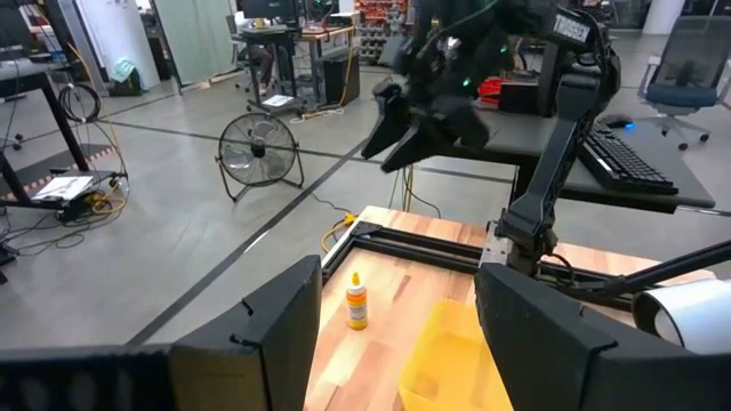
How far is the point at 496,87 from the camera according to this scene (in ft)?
4.066

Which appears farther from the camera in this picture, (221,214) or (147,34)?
(147,34)

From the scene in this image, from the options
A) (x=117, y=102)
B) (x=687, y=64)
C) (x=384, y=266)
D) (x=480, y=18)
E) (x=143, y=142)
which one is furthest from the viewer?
(x=117, y=102)

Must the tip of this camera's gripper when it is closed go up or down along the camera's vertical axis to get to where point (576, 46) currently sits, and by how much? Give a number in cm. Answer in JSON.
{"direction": "up", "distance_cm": 24.4}

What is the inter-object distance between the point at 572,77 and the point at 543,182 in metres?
0.175

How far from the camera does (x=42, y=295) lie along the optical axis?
6.585 feet

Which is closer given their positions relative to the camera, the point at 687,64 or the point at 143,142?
the point at 687,64

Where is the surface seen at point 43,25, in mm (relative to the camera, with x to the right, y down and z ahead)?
(-2913, -1645, 3289)

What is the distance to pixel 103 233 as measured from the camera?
8.201ft

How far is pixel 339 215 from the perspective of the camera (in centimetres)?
259.3

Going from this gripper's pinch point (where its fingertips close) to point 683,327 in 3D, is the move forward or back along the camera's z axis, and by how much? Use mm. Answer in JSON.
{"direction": "forward", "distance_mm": 355}

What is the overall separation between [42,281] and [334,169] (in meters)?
2.071

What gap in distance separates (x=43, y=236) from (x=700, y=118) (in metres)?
6.041

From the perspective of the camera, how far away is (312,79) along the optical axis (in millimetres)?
4759

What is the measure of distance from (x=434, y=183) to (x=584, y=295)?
87.84 inches

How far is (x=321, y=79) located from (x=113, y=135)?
2.463 meters

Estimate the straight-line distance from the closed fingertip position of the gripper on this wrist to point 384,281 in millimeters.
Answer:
656

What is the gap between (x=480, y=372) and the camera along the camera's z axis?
567mm

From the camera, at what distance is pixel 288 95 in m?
4.688

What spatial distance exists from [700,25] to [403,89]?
4.040 metres

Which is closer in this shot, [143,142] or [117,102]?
[143,142]

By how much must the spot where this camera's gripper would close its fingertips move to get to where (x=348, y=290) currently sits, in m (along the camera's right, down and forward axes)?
(-0.045, 0.124, 0.540)

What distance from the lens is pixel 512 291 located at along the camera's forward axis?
0.277 ft

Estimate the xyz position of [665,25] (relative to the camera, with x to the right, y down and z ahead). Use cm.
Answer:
(420.5, -260.1, 519.2)

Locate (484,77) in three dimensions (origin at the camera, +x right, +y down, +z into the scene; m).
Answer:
(0.131, -0.149, 0.417)

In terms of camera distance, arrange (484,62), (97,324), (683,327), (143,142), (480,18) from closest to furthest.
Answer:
(480,18)
(484,62)
(683,327)
(97,324)
(143,142)

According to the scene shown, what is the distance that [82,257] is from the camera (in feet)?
7.496
